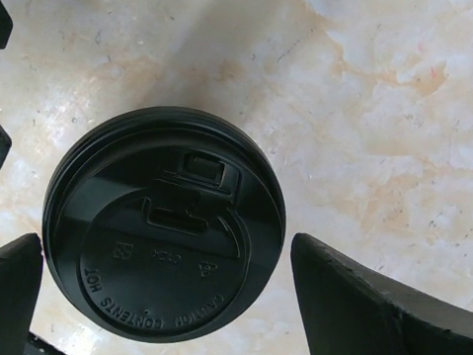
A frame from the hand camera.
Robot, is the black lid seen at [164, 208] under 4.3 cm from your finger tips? yes
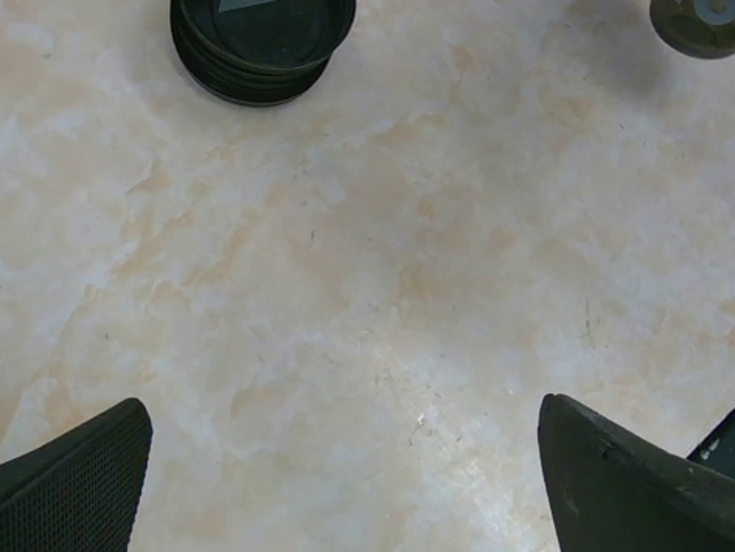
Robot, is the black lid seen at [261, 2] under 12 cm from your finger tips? no
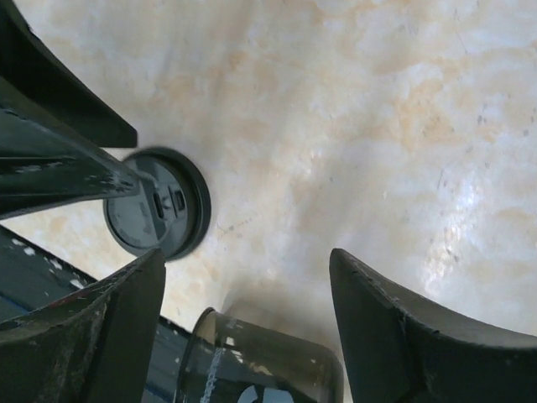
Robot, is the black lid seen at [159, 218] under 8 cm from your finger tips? no
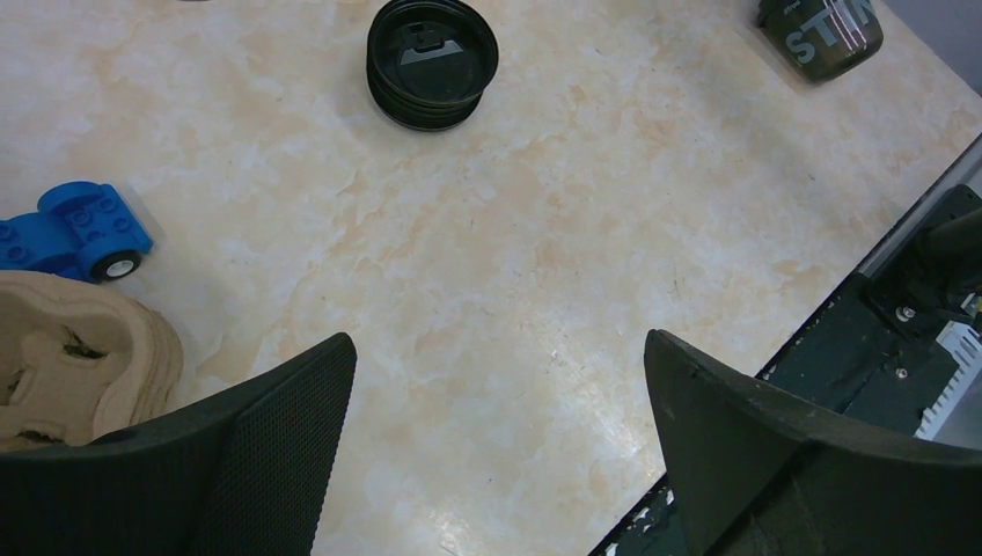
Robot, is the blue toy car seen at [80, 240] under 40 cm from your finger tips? yes
